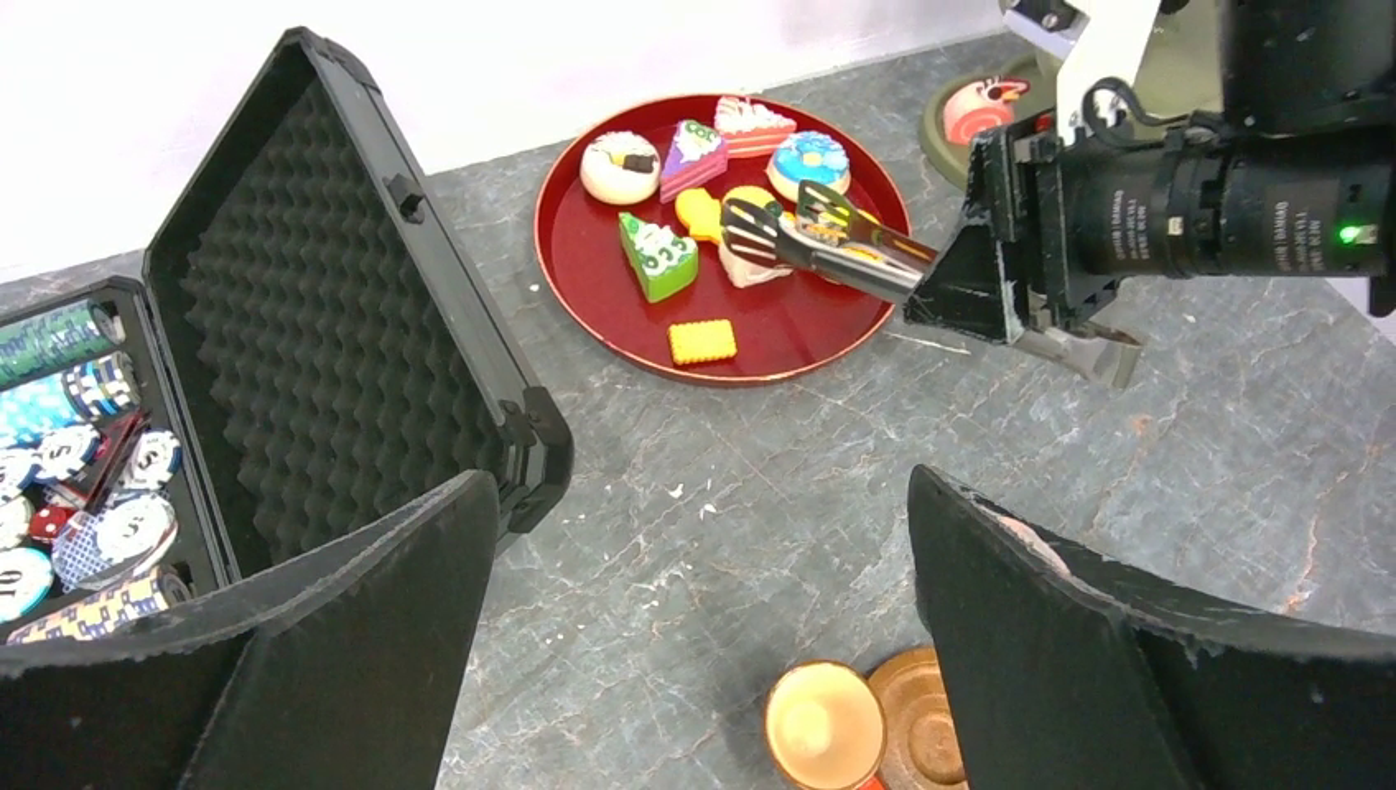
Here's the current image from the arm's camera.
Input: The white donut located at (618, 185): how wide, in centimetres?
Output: 6.5 centimetres.
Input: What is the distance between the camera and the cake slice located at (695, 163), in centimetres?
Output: 58.6 centimetres.
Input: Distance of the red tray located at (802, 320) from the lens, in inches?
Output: 21.8 inches.
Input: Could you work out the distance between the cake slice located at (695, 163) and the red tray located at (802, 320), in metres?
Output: 0.160 metres.
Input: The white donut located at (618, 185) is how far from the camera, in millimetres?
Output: 577 millimetres.
